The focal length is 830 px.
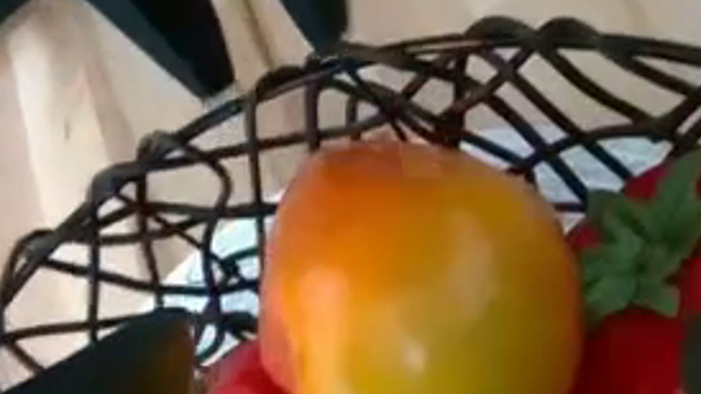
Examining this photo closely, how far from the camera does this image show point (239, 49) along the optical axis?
0.388 metres

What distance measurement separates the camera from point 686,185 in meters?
0.156

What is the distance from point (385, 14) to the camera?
1.191 feet

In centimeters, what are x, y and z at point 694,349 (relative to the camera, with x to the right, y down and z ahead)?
(4.3, 1.9, 10.2)

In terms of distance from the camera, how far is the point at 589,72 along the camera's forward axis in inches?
11.93

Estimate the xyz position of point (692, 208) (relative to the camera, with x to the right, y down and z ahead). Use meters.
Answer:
(0.064, 0.002, 0.153)

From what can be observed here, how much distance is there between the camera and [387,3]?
0.364 meters

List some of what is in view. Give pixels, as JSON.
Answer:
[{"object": "orange-yellow fruit", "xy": [423, 328]}]

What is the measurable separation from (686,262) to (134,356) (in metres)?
0.106

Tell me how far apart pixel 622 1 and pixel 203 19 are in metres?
0.190

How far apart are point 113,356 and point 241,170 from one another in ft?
0.899

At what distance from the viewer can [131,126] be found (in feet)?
1.375

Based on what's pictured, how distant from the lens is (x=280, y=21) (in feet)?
1.262

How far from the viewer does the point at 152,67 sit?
0.429 meters
